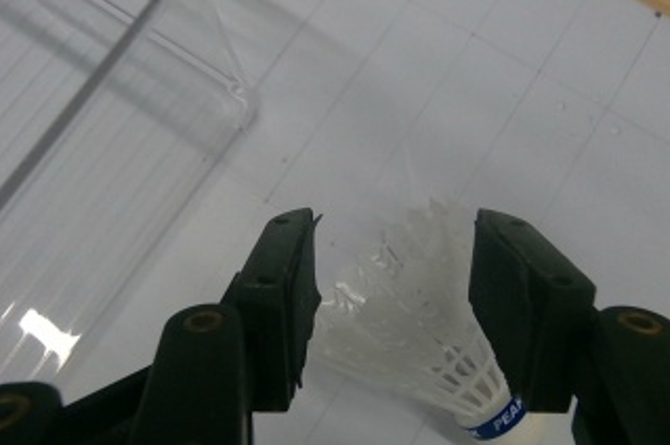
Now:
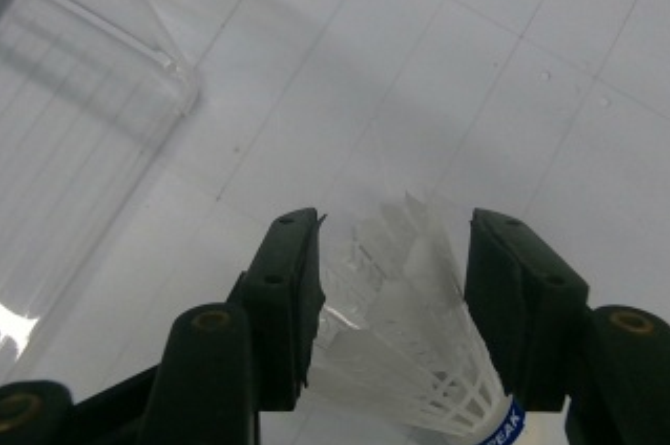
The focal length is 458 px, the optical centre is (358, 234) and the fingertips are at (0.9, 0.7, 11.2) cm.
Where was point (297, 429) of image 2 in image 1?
[328, 399]
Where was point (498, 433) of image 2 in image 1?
[504, 413]
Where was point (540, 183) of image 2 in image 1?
[554, 198]
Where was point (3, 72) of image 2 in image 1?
[101, 93]
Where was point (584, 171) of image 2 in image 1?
[596, 189]
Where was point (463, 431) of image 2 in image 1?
[472, 411]
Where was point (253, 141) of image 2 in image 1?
[299, 153]
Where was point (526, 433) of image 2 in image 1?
[530, 416]
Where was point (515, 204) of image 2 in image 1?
[530, 215]
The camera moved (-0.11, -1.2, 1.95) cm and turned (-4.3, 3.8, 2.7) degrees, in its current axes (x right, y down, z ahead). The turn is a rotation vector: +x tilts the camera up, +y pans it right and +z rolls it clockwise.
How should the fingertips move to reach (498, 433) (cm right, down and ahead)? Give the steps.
In image 1: (504, 413)
Lens distortion: small
With the camera's turn undone = (504, 413) rotated by (4.3, -3.8, -2.7) degrees = (475, 366)
Parallax in y = 366 - 433 = -67 px
Pixels from centre = 366 - 234 = 132 px
Depth = (focal length × move down - pixels from centre × move ahead) / parallax = (458 × (-1.2) - 132 × 1.95) / (-67) = (-549.6 - 257.4) / (-67) = -807 / (-67) = 12.0 cm
Right of the camera = (x - centre x) × depth / focal length = (498 - 358) × 12.0 / 458 = 3.7 cm
Down from the camera = (y - centre y) × depth / focal length = (433 - 234) × 12.0 / 458 = 5.2 cm
From the fingertips = (right, down, depth) - fingertips = (3.7, 5.2, 12.0) - (0.9, 0.7, 11.2) = (2.8, 4.5, 0.8) cm
Between the fingers? no
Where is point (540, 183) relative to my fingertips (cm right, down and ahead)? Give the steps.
In image 1: (554, 198)
Lens distortion: small
With the camera's turn undone = (554, 198) rotated by (4.3, -3.8, -2.7) degrees = (518, 156)
Parallax in y = 156 - 183 = -27 px
Pixels from centre = 156 - 234 = -78 px
Depth = (focal length × move down - pixels from centre × move ahead) / parallax = (458 × (-1.2) - (-78) × 1.95) / (-27) = (-549.6 - (-152.1)) / (-27) = -397.5 / (-27) = 14.7 cm
Right of the camera = (x - centre x) × depth / focal length = (540 - 358) × 14.7 / 458 = 5.8 cm
Down from the camera = (y - centre y) × depth / focal length = (183 - 234) × 14.7 / 458 = -1.6 cm
From the fingertips = (right, down, depth) - fingertips = (5.8, -1.6, 14.7) - (0.9, 0.7, 11.2) = (4.9, -2.3, 3.5) cm
Between the fingers? no
